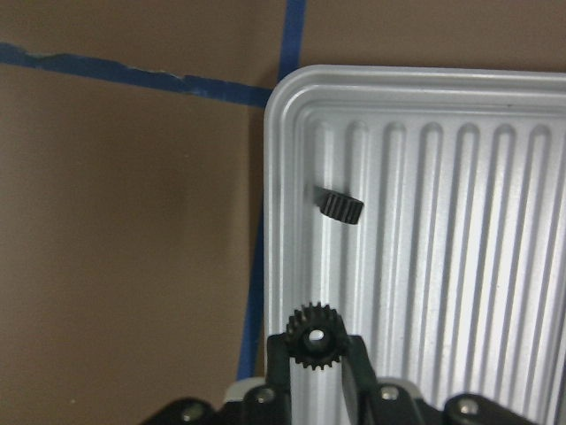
| camera-to-small black toothed bearing gear at [316, 336] distance (cm) | 15.2 |
| the ribbed grey tray at [284, 176] z-depth (cm) | 22.0 |
| distance the point at [485, 40] to the ribbed grey tray at [284, 176] (cm) | 12.7 |
| camera range to the point at [393, 254] (cm) | 23.5 |
